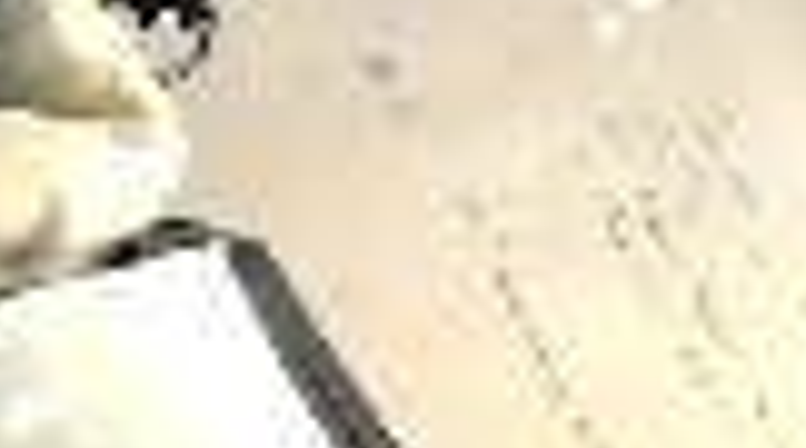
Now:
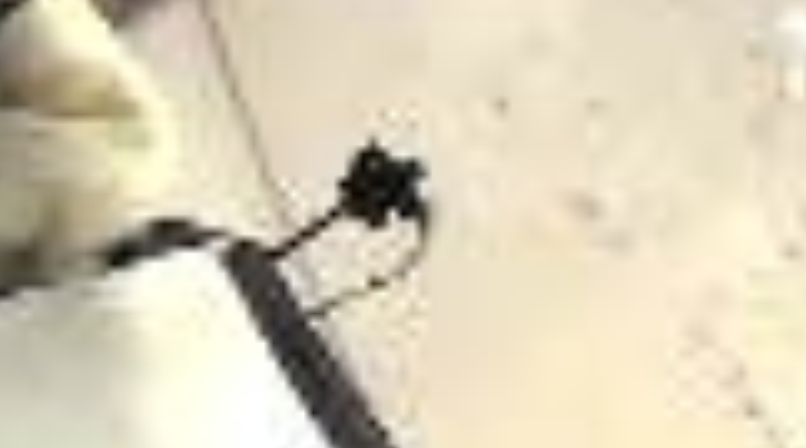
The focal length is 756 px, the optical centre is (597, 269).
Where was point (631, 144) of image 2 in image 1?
[424, 31]
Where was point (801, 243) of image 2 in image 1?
[582, 152]
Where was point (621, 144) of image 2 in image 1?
[415, 29]
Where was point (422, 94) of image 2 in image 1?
out of view
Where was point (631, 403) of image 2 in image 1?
[387, 291]
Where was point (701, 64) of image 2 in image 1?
out of view
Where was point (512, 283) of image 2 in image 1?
[275, 145]
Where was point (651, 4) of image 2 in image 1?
out of view
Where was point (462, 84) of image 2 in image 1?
out of view
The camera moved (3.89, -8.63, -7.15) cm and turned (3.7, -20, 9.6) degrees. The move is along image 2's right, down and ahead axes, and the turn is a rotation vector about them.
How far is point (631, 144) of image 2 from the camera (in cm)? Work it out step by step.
Match in image 1: (424, 31)
Lens distortion: too large to triangulate
Depth by eye ≈ 130.6 cm
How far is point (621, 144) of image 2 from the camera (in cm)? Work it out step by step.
Match in image 1: (415, 29)
Lens distortion: too large to triangulate
Depth by eye ≈ 131.2 cm
